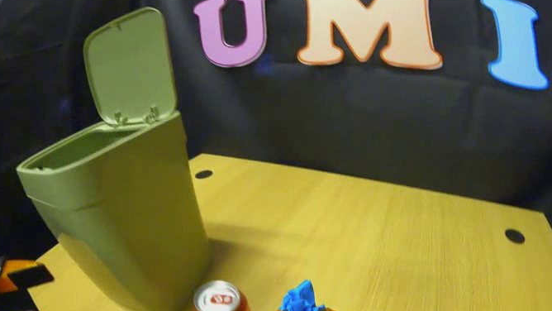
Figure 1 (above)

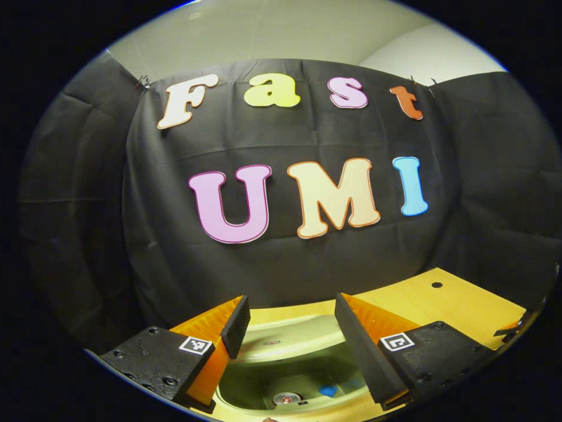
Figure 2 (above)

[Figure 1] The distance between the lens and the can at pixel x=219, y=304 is 9.2 in.
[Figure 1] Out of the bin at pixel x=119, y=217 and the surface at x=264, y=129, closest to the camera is the bin at pixel x=119, y=217.
